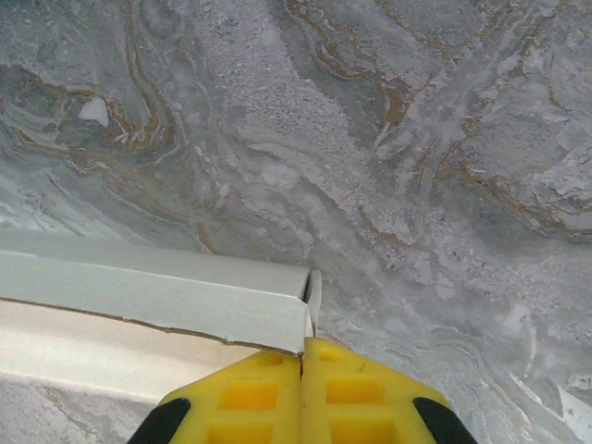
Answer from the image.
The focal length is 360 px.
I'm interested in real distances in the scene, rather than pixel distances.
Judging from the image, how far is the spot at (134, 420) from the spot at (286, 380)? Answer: About 8.4 inches.
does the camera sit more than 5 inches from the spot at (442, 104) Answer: Yes.
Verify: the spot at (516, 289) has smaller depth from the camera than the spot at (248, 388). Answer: No.
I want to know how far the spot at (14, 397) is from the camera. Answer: About 9.2 inches.
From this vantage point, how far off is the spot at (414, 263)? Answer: About 8.9 inches.
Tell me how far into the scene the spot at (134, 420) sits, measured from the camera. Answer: About 9.1 inches.
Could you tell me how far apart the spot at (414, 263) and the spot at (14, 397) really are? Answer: About 10.8 inches.
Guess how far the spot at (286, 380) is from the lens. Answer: About 2.8 inches.
